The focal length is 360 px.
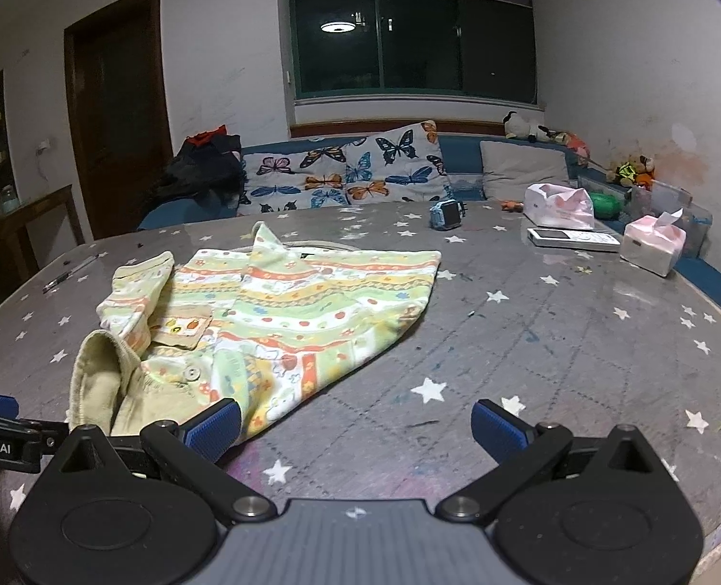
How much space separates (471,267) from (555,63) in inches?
115.51

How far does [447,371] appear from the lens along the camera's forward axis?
257 mm

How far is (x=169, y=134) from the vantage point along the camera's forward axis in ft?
6.393

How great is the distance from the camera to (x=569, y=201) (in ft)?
1.707

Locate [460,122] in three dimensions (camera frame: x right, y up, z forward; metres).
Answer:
(0.702, 1.205, 2.245)

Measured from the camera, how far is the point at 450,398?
0.233m

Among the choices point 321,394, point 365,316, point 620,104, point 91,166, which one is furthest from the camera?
point 91,166

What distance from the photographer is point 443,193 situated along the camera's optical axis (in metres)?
1.950

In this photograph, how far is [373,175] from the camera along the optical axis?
192.1cm

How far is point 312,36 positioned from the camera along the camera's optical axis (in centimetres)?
229.8

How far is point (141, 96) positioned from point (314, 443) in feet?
8.650

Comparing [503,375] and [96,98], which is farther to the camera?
[96,98]

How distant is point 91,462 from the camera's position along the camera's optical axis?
65mm

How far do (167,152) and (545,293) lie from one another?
2409 millimetres

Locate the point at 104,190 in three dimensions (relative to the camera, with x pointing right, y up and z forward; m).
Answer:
(-1.890, 0.793, 2.079)

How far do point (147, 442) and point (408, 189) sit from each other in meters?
1.979

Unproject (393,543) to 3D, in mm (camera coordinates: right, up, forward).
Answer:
(5, -39, 45)

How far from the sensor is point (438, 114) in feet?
7.982

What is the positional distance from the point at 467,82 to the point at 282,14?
1588mm

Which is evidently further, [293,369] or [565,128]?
[565,128]

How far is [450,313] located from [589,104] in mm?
2609

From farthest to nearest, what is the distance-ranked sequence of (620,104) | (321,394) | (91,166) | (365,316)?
1. (91,166)
2. (620,104)
3. (365,316)
4. (321,394)

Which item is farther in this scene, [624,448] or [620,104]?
[620,104]
